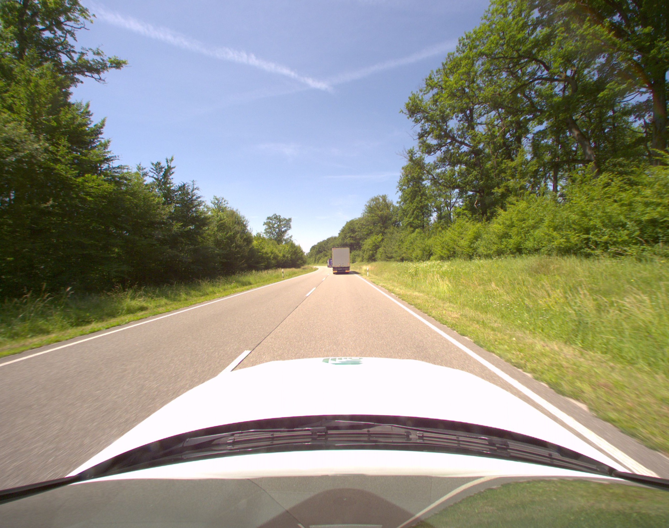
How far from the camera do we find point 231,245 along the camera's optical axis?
27.2 metres

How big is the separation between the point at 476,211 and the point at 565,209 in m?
21.7

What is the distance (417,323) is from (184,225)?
21.4 metres

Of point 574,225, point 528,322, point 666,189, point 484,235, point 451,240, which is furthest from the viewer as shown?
point 451,240

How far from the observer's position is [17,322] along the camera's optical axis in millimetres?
6353

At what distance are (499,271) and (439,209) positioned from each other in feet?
235

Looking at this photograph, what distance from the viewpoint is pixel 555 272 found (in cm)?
886

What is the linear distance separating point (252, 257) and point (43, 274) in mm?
21534

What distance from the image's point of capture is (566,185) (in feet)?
42.2

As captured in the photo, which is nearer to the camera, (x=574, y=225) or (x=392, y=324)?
(x=392, y=324)

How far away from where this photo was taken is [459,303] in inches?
365

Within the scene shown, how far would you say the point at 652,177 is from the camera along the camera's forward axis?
7554 mm

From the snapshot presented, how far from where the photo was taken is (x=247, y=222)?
107ft

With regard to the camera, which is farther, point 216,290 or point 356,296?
point 216,290

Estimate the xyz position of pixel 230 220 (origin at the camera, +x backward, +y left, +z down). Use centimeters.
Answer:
(-3065, 1332, -513)

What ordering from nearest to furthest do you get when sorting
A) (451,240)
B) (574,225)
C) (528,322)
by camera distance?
1. (528,322)
2. (574,225)
3. (451,240)

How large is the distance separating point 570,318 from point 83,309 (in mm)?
15341

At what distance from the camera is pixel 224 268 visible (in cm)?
2823

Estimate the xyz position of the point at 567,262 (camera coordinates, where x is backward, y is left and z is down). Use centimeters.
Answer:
(-917, -837, 1)

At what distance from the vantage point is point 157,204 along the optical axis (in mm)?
15826

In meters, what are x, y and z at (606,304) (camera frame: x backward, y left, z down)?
(-6.11, -6.53, 1.00)

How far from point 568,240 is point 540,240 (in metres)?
2.26

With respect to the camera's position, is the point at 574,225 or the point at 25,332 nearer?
the point at 25,332
